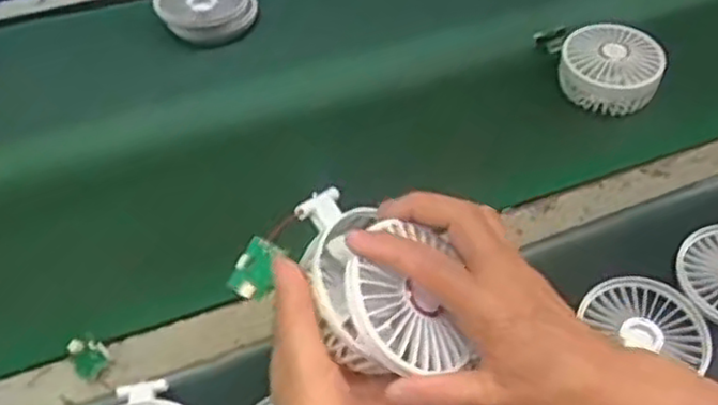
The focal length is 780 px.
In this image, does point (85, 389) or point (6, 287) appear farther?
point (6, 287)

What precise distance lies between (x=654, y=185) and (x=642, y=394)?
0.864 feet

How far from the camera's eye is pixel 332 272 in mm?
441

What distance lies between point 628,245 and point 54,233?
45.5 cm

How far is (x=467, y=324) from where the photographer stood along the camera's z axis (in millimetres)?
394

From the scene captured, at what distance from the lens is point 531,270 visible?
0.421 metres

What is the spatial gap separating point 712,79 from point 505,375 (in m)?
0.711

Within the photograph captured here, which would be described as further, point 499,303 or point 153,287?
point 153,287

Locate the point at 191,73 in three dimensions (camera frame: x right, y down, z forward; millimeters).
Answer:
(-148, -114, 700)

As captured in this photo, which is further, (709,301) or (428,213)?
(709,301)

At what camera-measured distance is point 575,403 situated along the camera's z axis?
0.389 meters

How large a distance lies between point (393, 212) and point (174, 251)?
0.302m

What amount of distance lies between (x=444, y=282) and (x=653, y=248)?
25.5 cm

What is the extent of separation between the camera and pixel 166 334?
21.09 inches

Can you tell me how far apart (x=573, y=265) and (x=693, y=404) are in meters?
0.186

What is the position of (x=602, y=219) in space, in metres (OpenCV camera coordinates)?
(0.187, 0.013, 0.588)

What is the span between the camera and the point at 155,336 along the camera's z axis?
1.755 ft

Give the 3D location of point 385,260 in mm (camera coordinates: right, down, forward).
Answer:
(14, 30, 397)

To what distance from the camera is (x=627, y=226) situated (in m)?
0.574

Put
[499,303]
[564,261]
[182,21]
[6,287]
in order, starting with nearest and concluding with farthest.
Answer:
[499,303] → [564,261] → [6,287] → [182,21]

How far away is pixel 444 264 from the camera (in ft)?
1.287

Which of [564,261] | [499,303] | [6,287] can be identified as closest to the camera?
[499,303]

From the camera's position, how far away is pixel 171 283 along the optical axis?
687 mm
